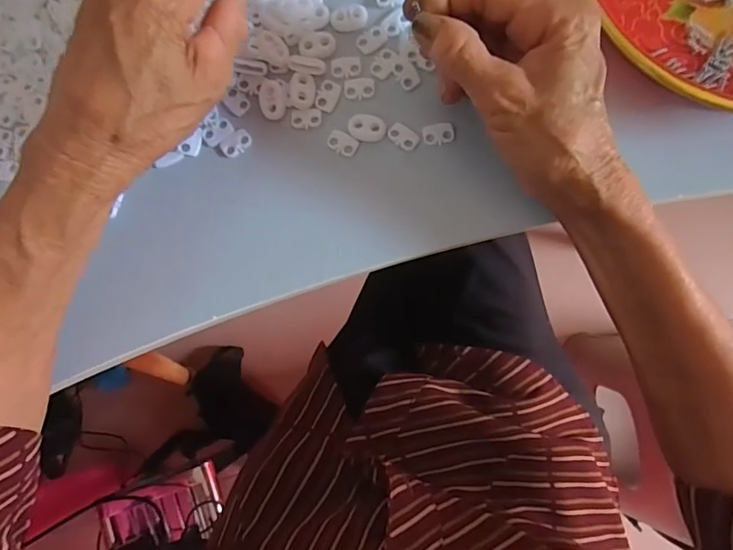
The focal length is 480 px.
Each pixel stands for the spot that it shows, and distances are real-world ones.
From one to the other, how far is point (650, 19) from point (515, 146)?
136 mm

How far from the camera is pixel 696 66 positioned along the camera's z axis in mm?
267

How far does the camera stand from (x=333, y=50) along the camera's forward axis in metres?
0.29

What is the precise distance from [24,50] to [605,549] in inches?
20.48

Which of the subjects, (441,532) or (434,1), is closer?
(434,1)

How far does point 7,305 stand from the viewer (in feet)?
0.71

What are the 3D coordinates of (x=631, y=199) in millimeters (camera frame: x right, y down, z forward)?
(122, -35, 220)

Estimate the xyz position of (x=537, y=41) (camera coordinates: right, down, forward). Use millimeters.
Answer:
(79, -108, 221)

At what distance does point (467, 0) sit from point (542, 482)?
0.32 m

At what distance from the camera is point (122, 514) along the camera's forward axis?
79.2 cm

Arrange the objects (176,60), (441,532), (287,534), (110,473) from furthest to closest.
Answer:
1. (110,473)
2. (287,534)
3. (441,532)
4. (176,60)

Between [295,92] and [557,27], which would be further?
[295,92]

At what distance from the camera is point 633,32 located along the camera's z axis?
273 mm

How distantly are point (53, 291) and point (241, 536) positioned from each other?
0.715 feet

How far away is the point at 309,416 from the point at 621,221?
0.922ft

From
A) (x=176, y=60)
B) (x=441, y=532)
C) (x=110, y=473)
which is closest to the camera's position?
(x=176, y=60)

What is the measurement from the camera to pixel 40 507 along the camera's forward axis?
85.1 centimetres

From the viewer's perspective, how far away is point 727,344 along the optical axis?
22.3 centimetres

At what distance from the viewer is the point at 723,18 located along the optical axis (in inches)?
10.58

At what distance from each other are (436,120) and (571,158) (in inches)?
3.63

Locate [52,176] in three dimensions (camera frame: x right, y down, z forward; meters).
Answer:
(-0.135, -0.042, 0.211)

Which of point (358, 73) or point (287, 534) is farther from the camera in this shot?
point (287, 534)

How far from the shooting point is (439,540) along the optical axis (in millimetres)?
273
